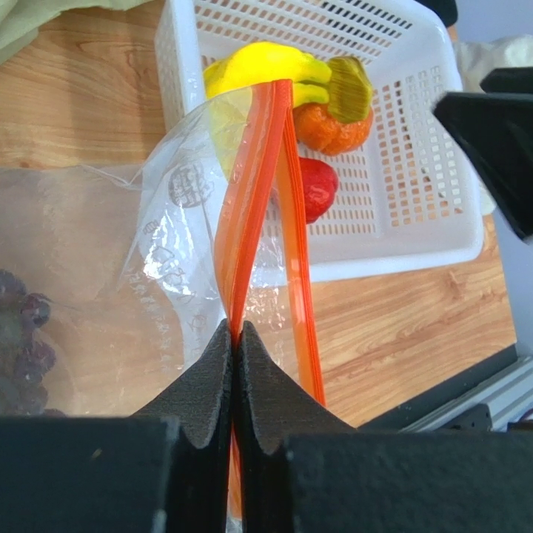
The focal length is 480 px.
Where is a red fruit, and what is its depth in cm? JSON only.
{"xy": [319, 176], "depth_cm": 42.0}
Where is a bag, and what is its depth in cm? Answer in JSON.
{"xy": [20, 291], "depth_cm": 30.7}
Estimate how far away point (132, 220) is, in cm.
35.4
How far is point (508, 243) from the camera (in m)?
0.761
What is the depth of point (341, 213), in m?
0.521
